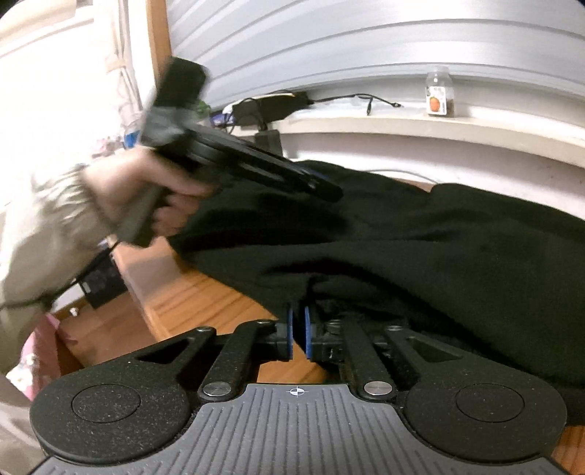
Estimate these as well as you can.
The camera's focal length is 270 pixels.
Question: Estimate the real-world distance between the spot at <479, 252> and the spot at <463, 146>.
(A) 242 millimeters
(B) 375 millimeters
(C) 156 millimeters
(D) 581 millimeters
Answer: A

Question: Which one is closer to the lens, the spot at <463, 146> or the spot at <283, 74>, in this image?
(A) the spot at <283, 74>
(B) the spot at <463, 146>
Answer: B

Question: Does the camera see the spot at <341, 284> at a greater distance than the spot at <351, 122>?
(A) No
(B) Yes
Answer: A

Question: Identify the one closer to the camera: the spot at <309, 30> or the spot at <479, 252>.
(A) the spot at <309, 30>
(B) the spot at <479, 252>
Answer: B

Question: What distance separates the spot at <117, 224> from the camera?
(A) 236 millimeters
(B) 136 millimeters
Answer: A

